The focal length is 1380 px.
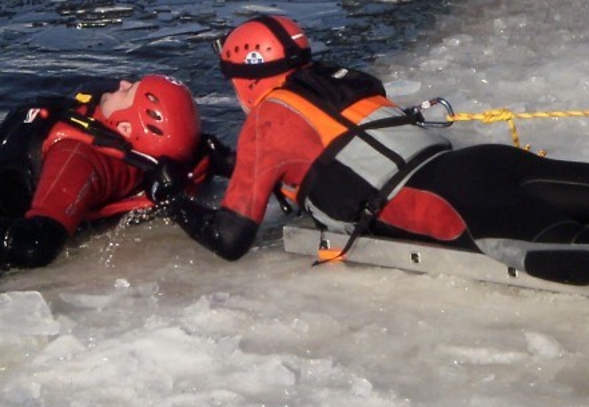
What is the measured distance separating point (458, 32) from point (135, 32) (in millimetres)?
2005

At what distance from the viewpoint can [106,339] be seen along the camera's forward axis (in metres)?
4.55

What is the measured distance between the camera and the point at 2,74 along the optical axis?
791 centimetres

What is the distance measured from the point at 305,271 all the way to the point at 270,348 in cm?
66

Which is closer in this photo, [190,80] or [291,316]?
[291,316]

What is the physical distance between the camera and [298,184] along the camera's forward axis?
502 cm

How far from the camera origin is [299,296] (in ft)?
15.9

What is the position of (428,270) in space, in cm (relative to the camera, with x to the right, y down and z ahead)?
(47, 23, 484)

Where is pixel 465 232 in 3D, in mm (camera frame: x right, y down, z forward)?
(587, 101, 4740)

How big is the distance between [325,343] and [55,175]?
5.17ft

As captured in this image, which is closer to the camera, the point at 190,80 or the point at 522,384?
the point at 522,384

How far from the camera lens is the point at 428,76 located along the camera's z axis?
7.10 m

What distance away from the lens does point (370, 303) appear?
4728 millimetres

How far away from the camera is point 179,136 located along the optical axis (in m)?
5.67

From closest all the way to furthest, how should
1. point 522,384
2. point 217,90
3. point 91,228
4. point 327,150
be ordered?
point 522,384, point 327,150, point 91,228, point 217,90

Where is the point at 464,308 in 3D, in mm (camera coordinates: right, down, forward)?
(567, 353, 4618)

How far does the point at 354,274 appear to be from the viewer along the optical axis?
16.3ft

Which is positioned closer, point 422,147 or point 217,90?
point 422,147

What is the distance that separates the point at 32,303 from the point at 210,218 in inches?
28.4

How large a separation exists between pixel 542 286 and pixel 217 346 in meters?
1.10

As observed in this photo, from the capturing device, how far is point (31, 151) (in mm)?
5688

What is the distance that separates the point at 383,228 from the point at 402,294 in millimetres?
336

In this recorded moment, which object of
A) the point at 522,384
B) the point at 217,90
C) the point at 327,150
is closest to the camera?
the point at 522,384
